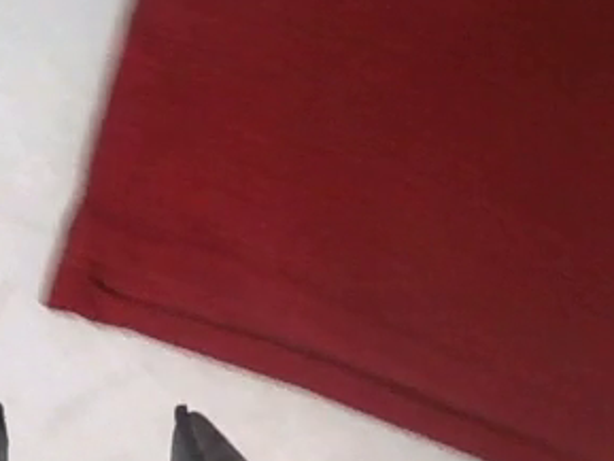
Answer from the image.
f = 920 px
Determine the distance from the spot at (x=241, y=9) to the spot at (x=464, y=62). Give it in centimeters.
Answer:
4.6 centimetres
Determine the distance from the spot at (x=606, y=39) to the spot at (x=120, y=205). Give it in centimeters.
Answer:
10.3 centimetres
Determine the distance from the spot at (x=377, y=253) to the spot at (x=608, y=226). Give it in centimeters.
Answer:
4.5 centimetres
